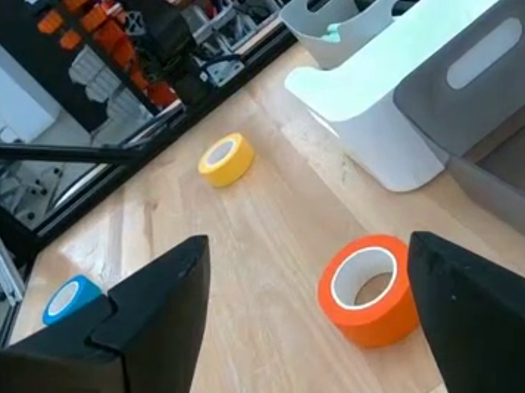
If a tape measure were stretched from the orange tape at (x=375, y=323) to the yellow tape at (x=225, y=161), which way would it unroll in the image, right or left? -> left
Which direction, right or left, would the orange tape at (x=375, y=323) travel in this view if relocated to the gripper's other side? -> left
